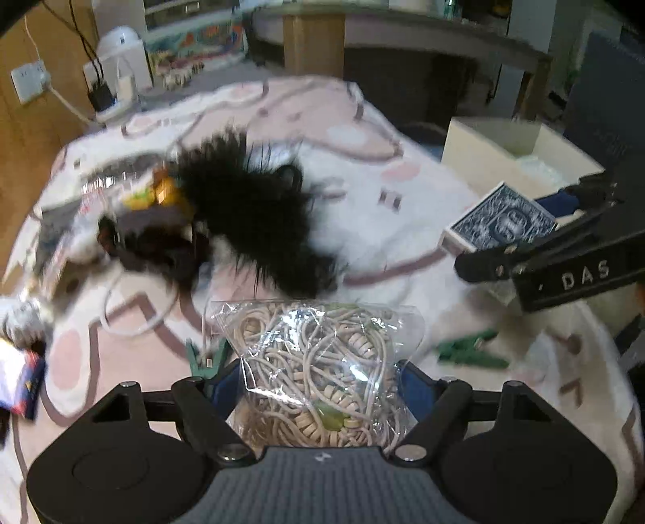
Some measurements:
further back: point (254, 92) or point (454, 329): Point (254, 92).
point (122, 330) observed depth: 206 mm.
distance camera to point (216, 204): 223 mm.
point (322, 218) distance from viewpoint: 272 mm.
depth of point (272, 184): 217 mm.
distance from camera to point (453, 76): 1282 mm.
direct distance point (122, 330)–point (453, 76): 1935 mm.
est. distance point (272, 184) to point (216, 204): 49 mm.
